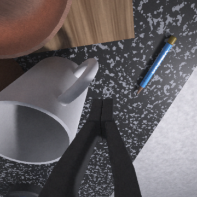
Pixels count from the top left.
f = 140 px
To bring the tool in line with the mug at (33,126), nudge it left.
To bring the tool in line with the pen at (157,62), nudge it right.
Along the gripper's pointing direction, the mug at (33,126) lies ahead of the fingertips by 2.7 cm.
Ignoring sideways offset, the pen at (157,62) is ahead of the fingertips along the approach axis by 8.2 cm.
